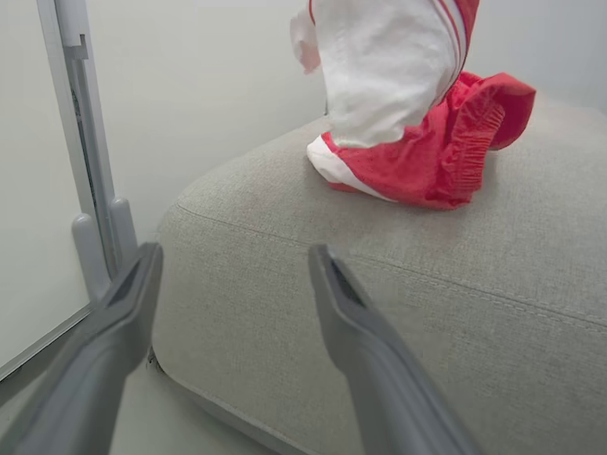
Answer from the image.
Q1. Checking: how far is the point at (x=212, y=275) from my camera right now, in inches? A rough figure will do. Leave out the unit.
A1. 14

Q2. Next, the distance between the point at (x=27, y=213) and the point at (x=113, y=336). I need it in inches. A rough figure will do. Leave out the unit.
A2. 21

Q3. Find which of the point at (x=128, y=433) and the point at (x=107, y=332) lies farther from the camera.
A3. point at (x=128, y=433)

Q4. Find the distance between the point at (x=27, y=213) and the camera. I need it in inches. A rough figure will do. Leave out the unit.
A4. 19

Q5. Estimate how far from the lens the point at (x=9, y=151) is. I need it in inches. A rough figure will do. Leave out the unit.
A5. 17

